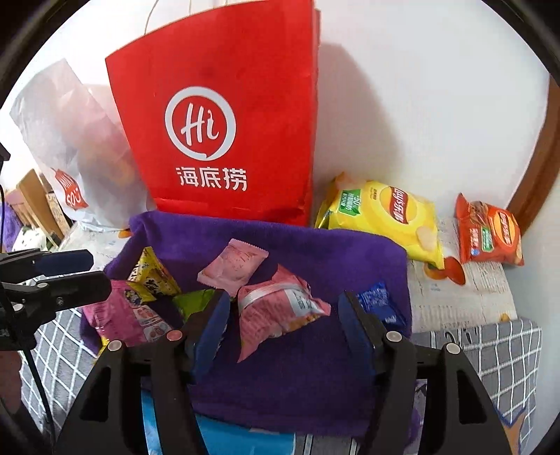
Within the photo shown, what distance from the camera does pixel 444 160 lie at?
26.2cm

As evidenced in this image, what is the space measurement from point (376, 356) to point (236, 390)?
0.501 ft

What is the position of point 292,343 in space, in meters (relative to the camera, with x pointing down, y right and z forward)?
(0.101, 0.008, 0.189)

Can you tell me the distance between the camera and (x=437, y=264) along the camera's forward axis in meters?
0.24

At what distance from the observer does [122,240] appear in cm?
28.2

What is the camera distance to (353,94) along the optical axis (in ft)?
0.75

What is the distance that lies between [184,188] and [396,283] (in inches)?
10.67

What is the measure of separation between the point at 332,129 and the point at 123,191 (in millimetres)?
322

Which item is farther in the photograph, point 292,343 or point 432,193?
point 432,193

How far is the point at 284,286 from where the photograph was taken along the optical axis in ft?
0.58

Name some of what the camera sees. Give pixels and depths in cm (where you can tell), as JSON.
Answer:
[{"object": "white band", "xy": [257, 294]}, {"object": "small blue packet", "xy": [378, 301], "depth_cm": 18.2}, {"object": "white plastic bag", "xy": [70, 140]}, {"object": "orange chip bag", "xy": [490, 235]}, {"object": "red paper bag", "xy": [228, 105], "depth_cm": 16.2}, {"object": "pale pink packet", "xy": [233, 266], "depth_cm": 22.9}]

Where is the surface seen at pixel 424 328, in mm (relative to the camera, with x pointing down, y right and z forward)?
(101, 157, 190)

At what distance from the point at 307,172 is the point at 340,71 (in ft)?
0.51

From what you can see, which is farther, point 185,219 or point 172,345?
point 185,219

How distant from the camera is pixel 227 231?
0.852 feet

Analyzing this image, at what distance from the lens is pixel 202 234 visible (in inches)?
10.45

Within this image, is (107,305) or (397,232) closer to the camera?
(107,305)

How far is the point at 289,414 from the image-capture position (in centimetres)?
14.0
